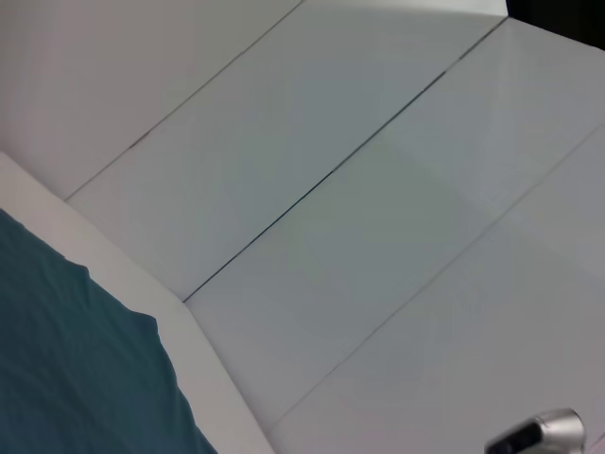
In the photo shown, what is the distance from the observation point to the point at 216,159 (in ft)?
3.792

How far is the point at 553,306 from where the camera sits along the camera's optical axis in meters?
0.956

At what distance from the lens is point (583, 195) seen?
1.037 metres

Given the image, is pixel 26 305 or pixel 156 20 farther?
pixel 156 20

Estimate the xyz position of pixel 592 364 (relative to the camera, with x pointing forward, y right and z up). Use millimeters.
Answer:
(882, 448, -203)

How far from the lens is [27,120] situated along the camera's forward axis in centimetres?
93.2

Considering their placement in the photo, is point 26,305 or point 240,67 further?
point 240,67

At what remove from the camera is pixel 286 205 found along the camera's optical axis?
4.302 feet

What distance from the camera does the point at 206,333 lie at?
1237 millimetres

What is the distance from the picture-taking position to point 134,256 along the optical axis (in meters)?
1.163

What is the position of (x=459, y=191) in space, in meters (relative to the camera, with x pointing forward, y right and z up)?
(1.153, 0.326, 0.079)

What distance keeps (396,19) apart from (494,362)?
0.715 m

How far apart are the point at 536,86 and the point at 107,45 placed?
844mm

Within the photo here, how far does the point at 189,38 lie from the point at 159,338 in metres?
0.516

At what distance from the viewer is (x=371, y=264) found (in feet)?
3.796

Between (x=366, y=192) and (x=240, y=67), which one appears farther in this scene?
(x=366, y=192)

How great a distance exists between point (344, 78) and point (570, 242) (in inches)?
21.47
